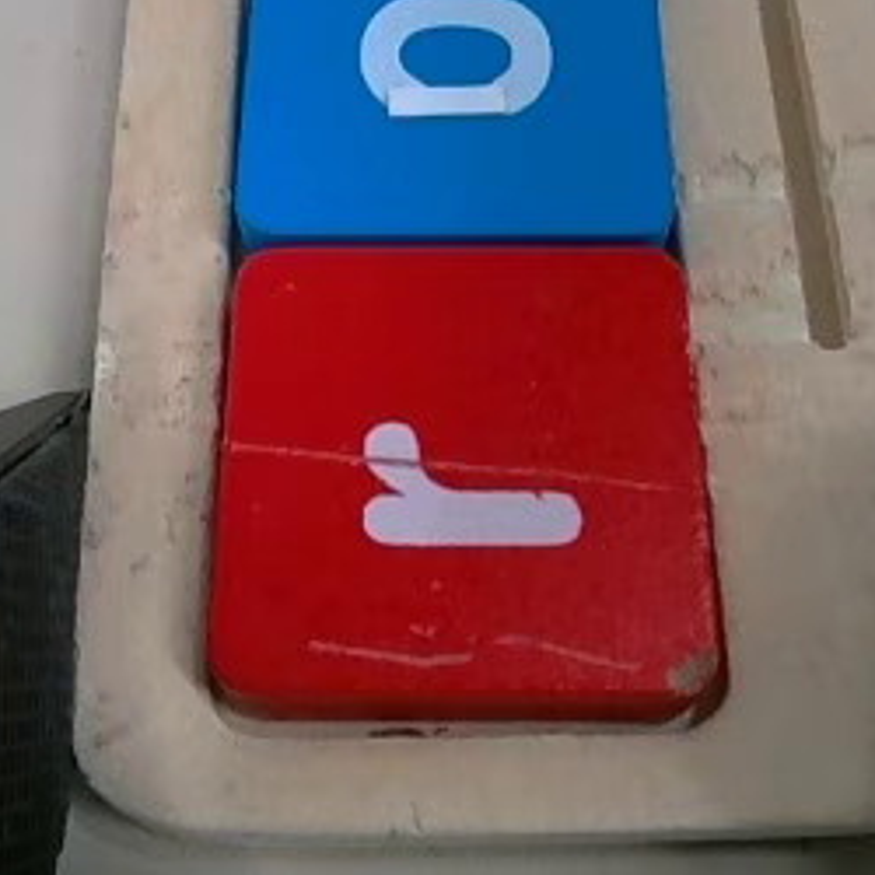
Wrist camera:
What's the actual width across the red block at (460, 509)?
1.2 inches.

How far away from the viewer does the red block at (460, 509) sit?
3.5 inches.

